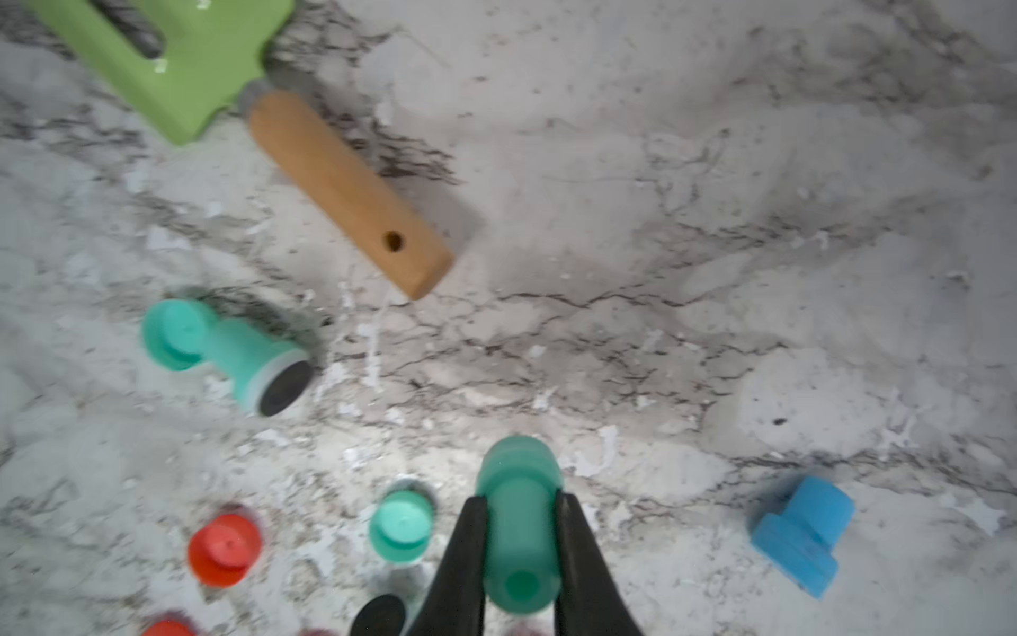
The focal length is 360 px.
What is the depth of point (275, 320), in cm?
14.7
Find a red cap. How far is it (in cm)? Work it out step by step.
Location: (224, 548)
Edge pixels: (206, 526), (244, 575)
Size in pixels = √((244 - 206)² + (575 - 526)²) = 62 px
True size ≈ 2.6 cm
Depth = focal length × true size / size in pixels = 360 × 2.6 / 62 = 15.1 cm
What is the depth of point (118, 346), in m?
0.147
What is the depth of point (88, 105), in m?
0.137
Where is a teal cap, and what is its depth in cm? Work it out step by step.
Location: (404, 518)
Edge pixels: (389, 561), (413, 492)
Size in pixels = √((413 - 389)² + (561 - 492)²) = 73 px
True size ≈ 3.0 cm
Depth = focal length × true size / size in pixels = 360 × 3.0 / 73 = 14.8 cm
